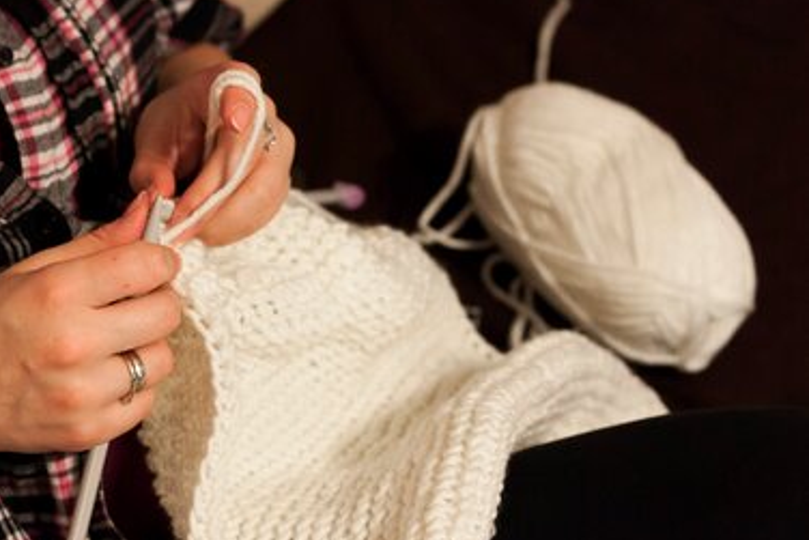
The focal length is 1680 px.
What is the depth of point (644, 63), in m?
0.84
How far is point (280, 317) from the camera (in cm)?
58.6
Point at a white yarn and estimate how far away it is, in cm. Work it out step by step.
Pixel: (612, 222)
Opposite edges: (491, 106), (728, 336)
Span in pixels = √((728 − 491)² + (336 − 106)²) = 330 px
Physical span ≈ 15.0 cm
Distance from the camera = focal length × physical span / span in pixels = 1680 × 15.0 / 330 = 76.4 cm
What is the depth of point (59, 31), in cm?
59.4
